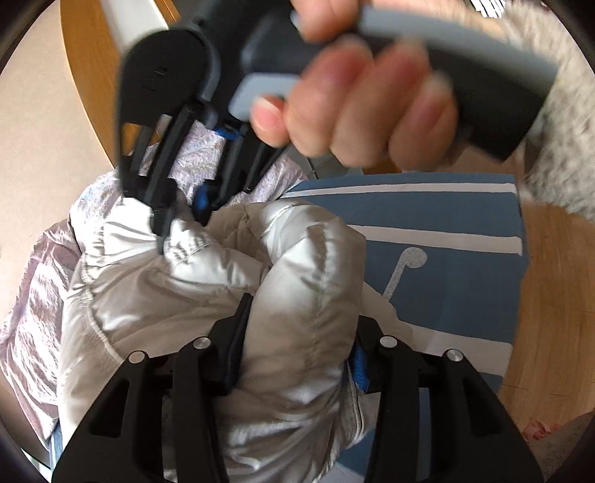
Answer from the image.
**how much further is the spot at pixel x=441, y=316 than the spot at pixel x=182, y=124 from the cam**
Approximately 6.8cm

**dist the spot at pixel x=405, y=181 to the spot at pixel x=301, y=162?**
Approximately 98.7cm

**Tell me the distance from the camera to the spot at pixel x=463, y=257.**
Approximately 19.8cm

